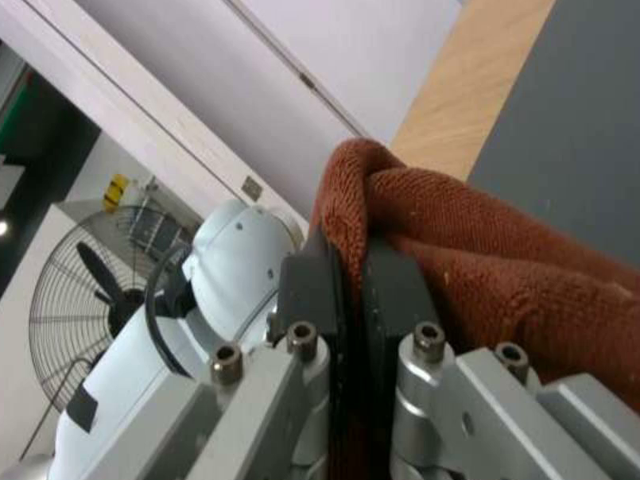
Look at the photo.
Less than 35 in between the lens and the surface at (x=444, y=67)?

Yes

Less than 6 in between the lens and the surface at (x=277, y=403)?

Yes

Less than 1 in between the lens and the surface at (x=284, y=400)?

No

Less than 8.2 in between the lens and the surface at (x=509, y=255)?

Yes

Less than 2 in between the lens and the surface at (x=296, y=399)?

No

